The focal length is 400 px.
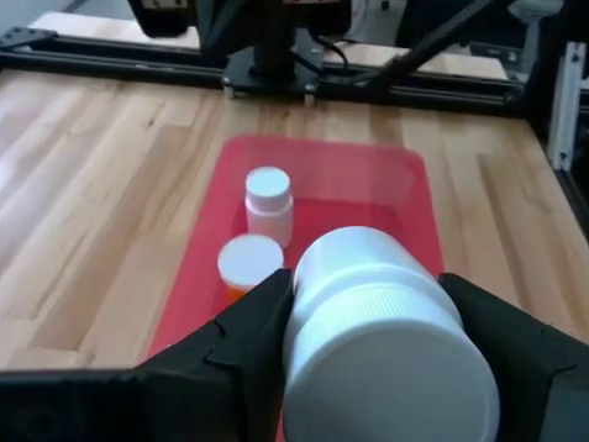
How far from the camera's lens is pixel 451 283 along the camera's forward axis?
0.096m

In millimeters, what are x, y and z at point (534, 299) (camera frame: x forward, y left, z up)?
(337, -215, -71)

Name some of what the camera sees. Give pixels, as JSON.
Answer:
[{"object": "tray", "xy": [352, 219]}]

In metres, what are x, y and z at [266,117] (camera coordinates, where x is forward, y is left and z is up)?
(0.519, 0.035, 0.132)

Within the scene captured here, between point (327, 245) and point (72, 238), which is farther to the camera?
point (72, 238)

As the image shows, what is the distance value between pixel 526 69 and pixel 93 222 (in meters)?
0.561

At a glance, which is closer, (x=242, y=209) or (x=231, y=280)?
(x=231, y=280)

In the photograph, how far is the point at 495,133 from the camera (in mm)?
505

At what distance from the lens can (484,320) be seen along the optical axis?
7.8 centimetres

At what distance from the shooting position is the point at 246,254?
0.289 m

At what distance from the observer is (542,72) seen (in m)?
0.480

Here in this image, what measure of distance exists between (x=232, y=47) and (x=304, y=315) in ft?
0.909

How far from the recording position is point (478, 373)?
62 mm

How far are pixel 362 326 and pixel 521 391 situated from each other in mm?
31

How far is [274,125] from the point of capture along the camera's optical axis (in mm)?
509

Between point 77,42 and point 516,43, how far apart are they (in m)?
1.709

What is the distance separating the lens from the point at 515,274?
0.354 metres

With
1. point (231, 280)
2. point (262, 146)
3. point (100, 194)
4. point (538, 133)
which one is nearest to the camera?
point (231, 280)
